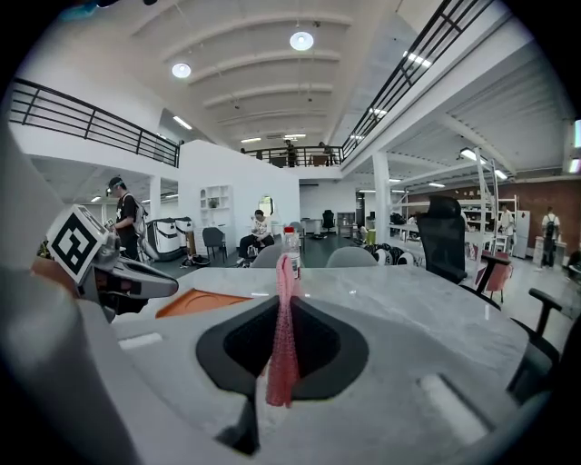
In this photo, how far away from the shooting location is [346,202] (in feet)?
18.520

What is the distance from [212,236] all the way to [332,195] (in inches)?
192.40

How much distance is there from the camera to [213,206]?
361.6cm

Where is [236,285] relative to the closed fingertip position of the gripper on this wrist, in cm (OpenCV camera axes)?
(-19.4, 17.7, 39.7)

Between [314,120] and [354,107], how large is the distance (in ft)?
7.557

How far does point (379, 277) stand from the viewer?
496 millimetres

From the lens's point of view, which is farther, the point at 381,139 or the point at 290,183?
the point at 290,183

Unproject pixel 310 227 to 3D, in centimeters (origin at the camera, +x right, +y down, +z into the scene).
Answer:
(99.9, -2.4, 586.6)

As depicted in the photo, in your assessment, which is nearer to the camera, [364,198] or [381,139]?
[381,139]

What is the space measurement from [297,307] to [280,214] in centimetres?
363.9

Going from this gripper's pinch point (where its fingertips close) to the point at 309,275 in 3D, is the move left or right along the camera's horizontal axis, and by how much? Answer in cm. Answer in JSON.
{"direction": "right", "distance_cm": 10.4}

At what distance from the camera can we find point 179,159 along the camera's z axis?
3.564m

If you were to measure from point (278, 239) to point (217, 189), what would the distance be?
2.240m

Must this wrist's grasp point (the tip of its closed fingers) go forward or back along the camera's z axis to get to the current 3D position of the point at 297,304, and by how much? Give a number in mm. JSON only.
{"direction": "back", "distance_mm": 18}

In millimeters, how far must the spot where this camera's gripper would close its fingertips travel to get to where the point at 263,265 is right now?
787

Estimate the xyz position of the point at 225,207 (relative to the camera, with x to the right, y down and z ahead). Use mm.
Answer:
(-1709, -572, 3610)

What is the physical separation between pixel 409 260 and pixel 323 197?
4539mm

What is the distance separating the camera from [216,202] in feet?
11.817

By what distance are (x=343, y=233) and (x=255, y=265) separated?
5514mm

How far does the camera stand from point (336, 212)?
5712 millimetres

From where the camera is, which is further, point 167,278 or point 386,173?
point 386,173

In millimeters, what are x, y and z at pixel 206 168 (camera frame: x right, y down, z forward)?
(-2386, -1770, 3542)

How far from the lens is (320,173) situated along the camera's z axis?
4773 mm

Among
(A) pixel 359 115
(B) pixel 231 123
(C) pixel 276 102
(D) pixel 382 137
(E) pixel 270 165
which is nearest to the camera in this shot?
(D) pixel 382 137

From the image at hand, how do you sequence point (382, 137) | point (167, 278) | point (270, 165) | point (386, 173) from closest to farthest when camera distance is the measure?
1. point (167, 278)
2. point (382, 137)
3. point (386, 173)
4. point (270, 165)

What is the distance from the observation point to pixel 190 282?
50.2 cm

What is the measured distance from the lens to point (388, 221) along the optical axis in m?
2.594
